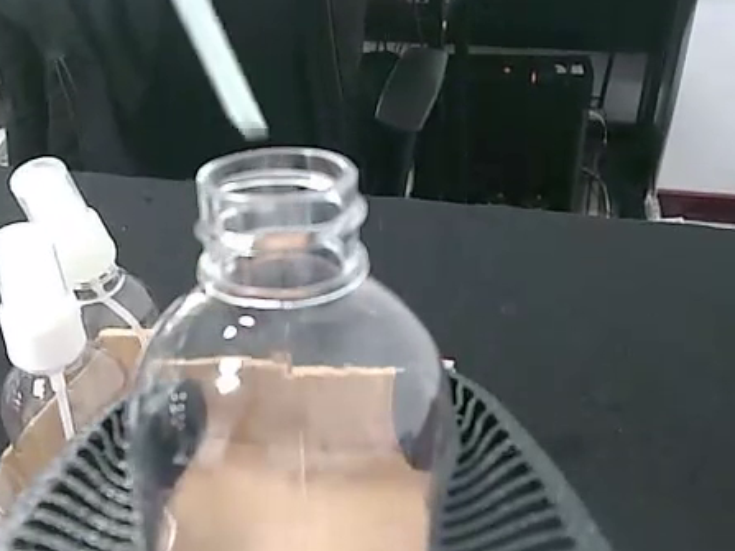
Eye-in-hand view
- Estimate the distance between the camera and the surface at 336,499.
a: 68 millimeters b: 101 millimeters c: 150 millimeters
- b
- What's the camera's distance to the surface at 487,89?
a: 1509 millimeters b: 890 millimeters c: 525 millimeters
- a
- In terms of distance from the camera, does the surface at 428,471 exceed the surface at 727,183?
a: Yes b: No
- b
- Could you tell me how far apart the surface at 701,244 and the surface at 336,499 really are?
a: 1131 millimeters b: 645 millimeters c: 368 millimeters
- c
- For this image, determine the depth of the surface at 535,283.
a: 156 millimeters b: 248 millimeters c: 396 millimeters
- c
- Estimate the true distance between the surface at 535,283 and the surface at 727,183.
a: 715 millimeters b: 1502 millimeters c: 2177 millimeters d: 1036 millimeters
- b
